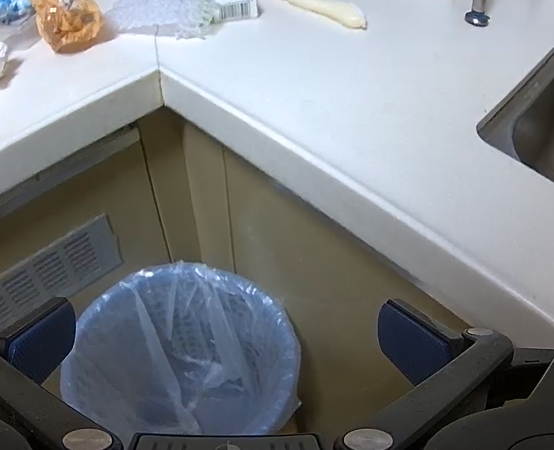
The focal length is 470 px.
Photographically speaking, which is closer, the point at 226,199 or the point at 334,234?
the point at 334,234

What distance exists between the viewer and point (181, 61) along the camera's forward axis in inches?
15.57

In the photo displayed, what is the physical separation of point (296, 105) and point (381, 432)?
0.308 meters

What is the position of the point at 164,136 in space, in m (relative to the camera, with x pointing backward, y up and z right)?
(-0.464, 0.089, -0.113)

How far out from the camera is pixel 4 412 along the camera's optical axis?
0.062 metres

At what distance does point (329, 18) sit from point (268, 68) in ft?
0.416

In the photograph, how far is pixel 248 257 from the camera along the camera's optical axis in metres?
0.513

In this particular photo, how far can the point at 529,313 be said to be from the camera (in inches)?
8.86

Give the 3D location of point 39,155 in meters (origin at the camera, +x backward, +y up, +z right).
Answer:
(-0.345, 0.054, -0.189)

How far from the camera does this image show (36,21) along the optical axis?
40.5 centimetres

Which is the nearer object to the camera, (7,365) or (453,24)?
(7,365)

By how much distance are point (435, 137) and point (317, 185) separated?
94mm

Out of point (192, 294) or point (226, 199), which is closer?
point (226, 199)

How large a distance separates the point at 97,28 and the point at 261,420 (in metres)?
0.410

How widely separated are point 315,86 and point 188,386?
44.8 centimetres

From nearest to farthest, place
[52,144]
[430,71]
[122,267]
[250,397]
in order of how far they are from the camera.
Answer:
1. [52,144]
2. [430,71]
3. [122,267]
4. [250,397]

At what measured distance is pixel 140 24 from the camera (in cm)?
41.8

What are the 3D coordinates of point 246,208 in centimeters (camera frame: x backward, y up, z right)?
(-45.6, 1.5, -2.9)

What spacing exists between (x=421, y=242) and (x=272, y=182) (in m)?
0.161

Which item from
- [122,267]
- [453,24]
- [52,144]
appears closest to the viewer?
[52,144]

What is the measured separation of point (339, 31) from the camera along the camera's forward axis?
1.433 ft

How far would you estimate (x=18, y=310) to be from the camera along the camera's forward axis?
0.440 meters

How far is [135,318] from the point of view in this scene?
54.3 cm
